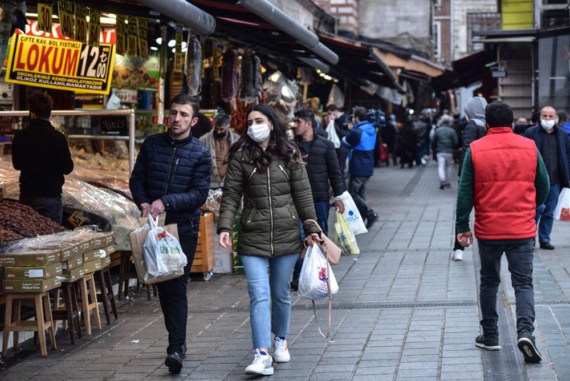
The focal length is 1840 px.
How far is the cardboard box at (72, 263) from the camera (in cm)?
1466.4
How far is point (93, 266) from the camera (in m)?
15.51
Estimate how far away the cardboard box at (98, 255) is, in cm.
1559.4
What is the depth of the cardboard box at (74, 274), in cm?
1470.3
